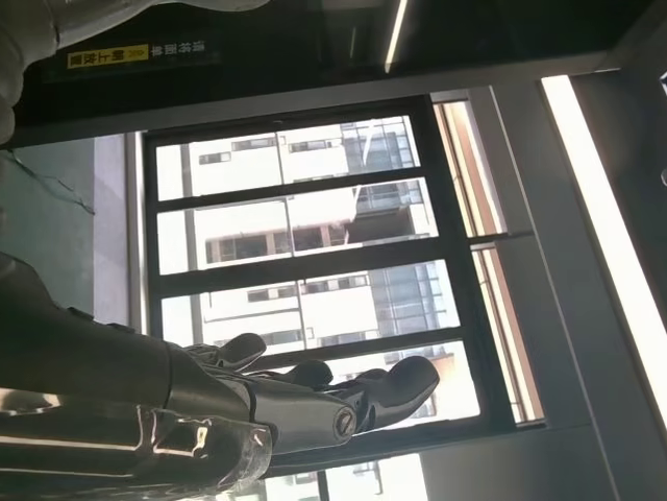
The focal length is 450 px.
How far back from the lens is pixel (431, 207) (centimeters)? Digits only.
279.0
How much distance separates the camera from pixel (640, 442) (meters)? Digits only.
2.069
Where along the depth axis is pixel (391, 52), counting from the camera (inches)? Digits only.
19.5
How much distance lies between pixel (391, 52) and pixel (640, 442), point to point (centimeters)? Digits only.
232.9
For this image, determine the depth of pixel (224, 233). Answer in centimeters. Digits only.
272.7
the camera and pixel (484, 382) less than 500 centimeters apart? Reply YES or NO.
YES
